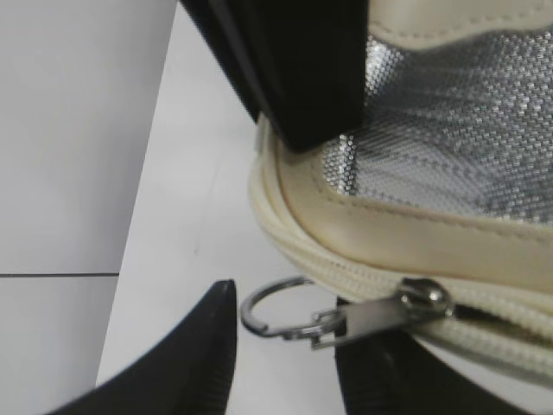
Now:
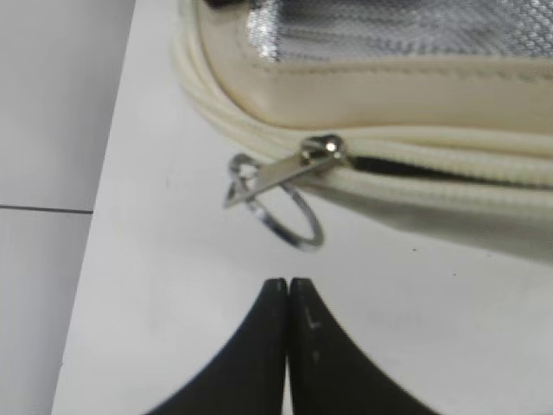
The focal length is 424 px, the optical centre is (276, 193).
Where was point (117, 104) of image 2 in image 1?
[143, 168]
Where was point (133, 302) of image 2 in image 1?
hidden
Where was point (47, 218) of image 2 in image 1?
[72, 283]
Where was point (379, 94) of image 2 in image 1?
[473, 252]
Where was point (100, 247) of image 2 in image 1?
[125, 313]
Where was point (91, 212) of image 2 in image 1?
[116, 274]
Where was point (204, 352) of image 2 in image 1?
out of view
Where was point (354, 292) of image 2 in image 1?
hidden
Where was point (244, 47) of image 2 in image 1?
[319, 183]
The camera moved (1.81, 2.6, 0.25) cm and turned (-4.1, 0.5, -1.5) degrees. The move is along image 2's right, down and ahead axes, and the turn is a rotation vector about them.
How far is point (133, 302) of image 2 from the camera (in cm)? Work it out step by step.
Match in image 1: hidden, so can't triangulate
Depth by eye ≈ 33.7 cm
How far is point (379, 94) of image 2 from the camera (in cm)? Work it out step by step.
Match in image 1: (473, 252)
Lens distortion: small
Corrected for the turn = (473, 252) rotated by (4.1, -0.5, 1.5) degrees = (466, 226)
Shift in y = 226 - 94 = 132 px
Pixels from centre = 226 - 193 = 33 px
Depth = (focal length · move down - pixels from centre · move ahead) / shift = (424 · 2.6 - 33 · 0.25) / 132 = (1102.4 - 8.25) / 132 = 1094.15 / 132 = 8.3 cm
